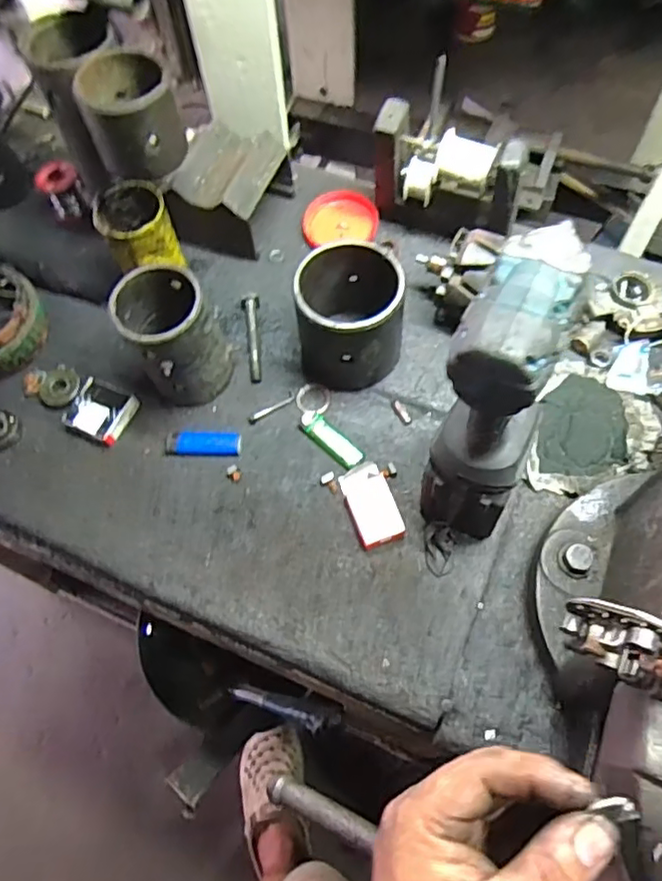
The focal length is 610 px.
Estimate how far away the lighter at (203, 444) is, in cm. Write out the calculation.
Edge pixels: (166, 444), (240, 444)
Actual size ≈ 7.9 cm
Size in pixels = 240 - 166 = 74 px
Distance from the camera = focal length · actual size / size in pixels = 610 · 7.9 / 74 = 65.1 cm
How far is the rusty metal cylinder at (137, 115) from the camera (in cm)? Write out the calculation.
Edge pixels: (111, 49), (155, 182)
Actual size ≈ 13.9 cm
Size in pixels = √((155 - 111)² + (182 - 49)²) = 140 px
Distance from the camera = focal length · actual size / size in pixels = 610 · 13.9 / 140 = 60.6 cm
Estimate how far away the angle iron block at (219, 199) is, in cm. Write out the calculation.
Edge pixels: (264, 132), (228, 256)
Actual size ≈ 15.5 cm
Size in pixels = √((264 - 228)² + (256 - 132)²) = 129 px
Distance from the camera = focal length · actual size / size in pixels = 610 · 15.5 / 129 = 73.3 cm
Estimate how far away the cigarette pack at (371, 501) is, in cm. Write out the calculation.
Edge pixels: (357, 467), (387, 543)
Actual size ≈ 8.1 cm
Size in pixels = √((387 - 357)² + (543 - 467)²) = 82 px
Distance from the camera = focal length · actual size / size in pixels = 610 · 8.1 / 82 = 60.3 cm
